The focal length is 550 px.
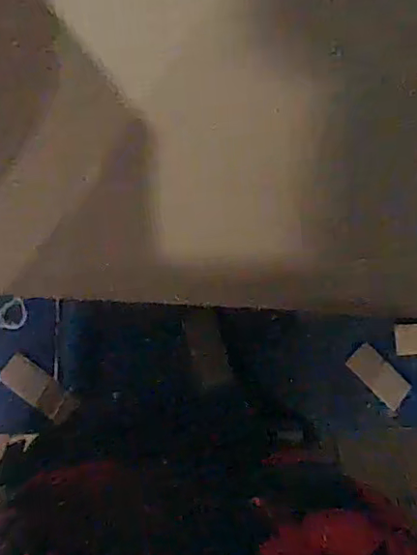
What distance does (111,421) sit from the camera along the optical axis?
570 mm

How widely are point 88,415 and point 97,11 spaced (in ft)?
1.247

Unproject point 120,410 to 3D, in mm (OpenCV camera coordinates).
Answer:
(-94, 142, 570)

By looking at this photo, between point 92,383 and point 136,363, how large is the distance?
53 mm

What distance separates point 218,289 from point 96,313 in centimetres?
13.3

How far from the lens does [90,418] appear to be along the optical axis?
57.0 cm

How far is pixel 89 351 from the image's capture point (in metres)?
0.575

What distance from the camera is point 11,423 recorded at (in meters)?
0.563

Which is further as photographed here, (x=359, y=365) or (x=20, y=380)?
(x=359, y=365)

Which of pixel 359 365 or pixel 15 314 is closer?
pixel 15 314

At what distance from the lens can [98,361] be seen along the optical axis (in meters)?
0.574

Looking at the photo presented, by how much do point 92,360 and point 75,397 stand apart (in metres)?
0.044

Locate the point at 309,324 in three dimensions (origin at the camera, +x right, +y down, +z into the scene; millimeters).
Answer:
(105, 51, 583)

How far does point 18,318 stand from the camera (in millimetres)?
565

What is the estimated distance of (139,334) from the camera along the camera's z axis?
574mm

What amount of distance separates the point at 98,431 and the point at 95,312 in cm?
12.7

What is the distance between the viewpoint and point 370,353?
627 millimetres

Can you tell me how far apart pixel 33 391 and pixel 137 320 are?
13.4 centimetres

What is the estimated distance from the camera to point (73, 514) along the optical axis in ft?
0.864

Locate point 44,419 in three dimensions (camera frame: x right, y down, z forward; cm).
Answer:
(-17.4, 15.1, 56.6)
